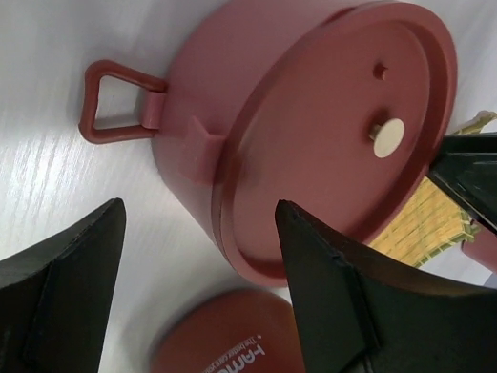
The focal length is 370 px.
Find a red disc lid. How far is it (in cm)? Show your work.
Pixel: (338, 133)
Opposite edges: (238, 269), (430, 12)
Apparent span = √((430 - 238)² + (269 - 12)²) = 321 px
Real span ≈ 13.7 cm
Depth = focal length · real span / apparent span = 370 · 13.7 / 321 = 15.8 cm
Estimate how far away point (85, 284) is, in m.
0.100
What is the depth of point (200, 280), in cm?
27.0
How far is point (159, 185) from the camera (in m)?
0.211
